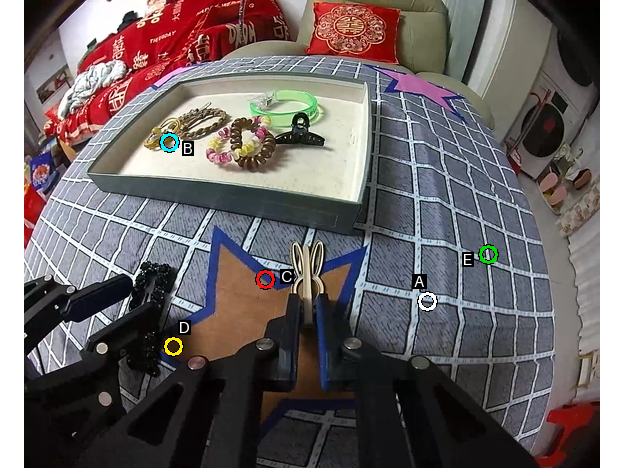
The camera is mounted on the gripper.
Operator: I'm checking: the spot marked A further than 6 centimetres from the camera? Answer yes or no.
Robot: Yes.
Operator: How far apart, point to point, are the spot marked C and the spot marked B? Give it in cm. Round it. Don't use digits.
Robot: Twenty centimetres.
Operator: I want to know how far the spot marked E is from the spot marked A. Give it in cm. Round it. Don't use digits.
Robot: Nine centimetres.
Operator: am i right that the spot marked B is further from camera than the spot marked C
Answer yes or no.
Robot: Yes.
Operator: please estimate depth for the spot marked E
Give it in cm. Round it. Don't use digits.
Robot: Fifteen centimetres.
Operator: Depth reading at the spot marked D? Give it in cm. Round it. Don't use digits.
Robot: Eleven centimetres.
